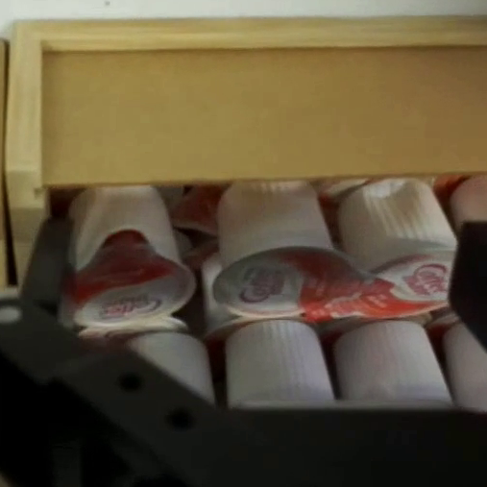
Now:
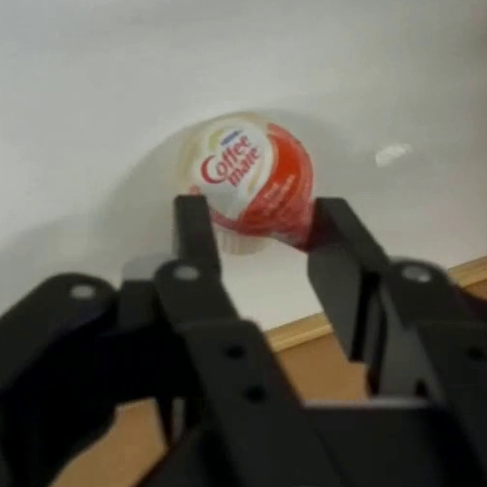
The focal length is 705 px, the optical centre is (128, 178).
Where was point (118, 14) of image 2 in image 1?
out of view
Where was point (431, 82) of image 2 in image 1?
out of view
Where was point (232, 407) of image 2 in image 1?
on the gripper
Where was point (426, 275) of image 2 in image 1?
on the gripper
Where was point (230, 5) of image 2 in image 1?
out of view
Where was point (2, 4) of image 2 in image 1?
out of view
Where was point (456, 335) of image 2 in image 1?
on the gripper
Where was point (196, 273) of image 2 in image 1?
on the gripper
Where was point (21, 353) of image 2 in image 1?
on the gripper
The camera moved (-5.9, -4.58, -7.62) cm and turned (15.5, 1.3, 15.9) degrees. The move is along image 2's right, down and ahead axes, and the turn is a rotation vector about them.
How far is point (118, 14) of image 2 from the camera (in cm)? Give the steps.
Match in image 1: out of view, so can't triangulate
Estimated depth ≈ 17.1 cm
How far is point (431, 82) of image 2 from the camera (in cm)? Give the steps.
Match in image 1: out of view, so can't triangulate
Estimated depth ≈ 21.6 cm
